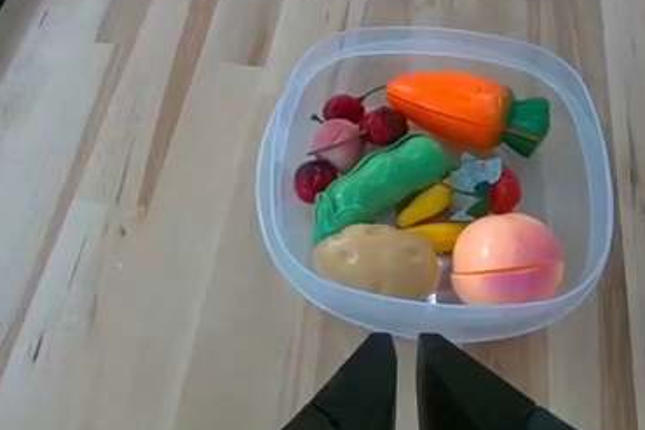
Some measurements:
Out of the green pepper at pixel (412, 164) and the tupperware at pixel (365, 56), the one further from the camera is the tupperware.
